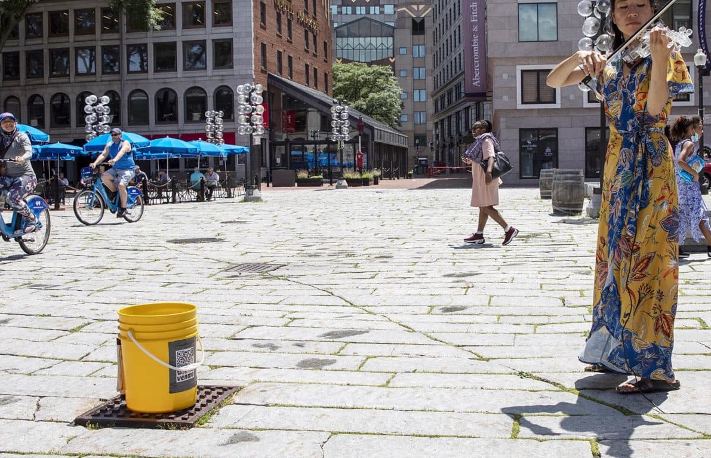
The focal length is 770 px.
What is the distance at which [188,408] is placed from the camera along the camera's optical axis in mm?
3628

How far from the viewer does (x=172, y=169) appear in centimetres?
4671

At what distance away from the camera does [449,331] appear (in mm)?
5220

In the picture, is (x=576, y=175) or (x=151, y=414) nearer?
(x=151, y=414)

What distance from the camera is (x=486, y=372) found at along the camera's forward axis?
4142mm

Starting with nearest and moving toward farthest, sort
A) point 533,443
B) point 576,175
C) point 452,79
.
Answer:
1. point 533,443
2. point 576,175
3. point 452,79

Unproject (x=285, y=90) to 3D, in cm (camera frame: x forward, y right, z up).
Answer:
(4792, -434, 861)

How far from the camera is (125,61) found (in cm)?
4811

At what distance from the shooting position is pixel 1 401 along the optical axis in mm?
3884

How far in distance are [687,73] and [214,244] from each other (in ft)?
29.5

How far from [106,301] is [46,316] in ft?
2.30

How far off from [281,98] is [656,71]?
48.2 metres

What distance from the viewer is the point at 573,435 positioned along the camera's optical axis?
124 inches

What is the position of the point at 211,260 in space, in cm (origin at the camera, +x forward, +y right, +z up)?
(973, -179, -38)

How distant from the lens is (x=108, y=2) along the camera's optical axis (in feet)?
156

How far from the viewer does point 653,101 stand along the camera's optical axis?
3.34m

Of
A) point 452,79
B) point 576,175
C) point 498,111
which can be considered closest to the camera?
point 576,175

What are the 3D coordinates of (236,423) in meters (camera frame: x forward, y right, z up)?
(3.44, -0.52, -0.85)

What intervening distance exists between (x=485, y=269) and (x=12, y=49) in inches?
1946

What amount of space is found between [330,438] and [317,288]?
13.5ft

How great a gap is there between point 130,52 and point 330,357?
155 ft
